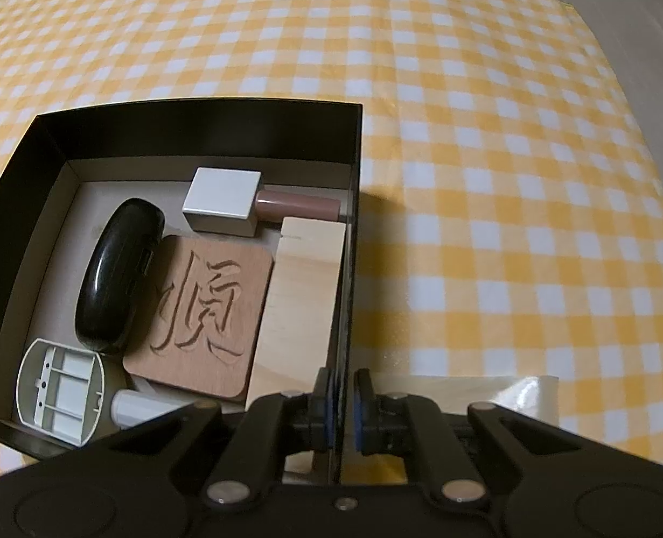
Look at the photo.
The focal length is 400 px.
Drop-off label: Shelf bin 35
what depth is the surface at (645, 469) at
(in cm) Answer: The camera depth at the surface at (645, 469) is 4.7 cm.
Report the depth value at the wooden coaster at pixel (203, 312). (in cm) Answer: The camera is separated from the wooden coaster at pixel (203, 312) by 18.7 cm.
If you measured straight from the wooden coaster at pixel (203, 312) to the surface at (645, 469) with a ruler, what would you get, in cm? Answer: The 3D distance between the wooden coaster at pixel (203, 312) and the surface at (645, 469) comes to 18.3 cm.
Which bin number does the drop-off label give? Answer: Bin 35
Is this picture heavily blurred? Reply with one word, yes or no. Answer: No
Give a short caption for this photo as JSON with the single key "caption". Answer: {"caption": "A robot gripper over the edge of a black box of small items on a checked tablecloth"}
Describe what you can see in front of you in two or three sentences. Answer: An open black box sits on a yellow and white checked tablecloth. Inside are a glossy black case, a square wooden piece carved with a character, a pale wooden slab, a white block and a few other small items. My black gripper jaws are at the bottom, on either side of the box's right wall.
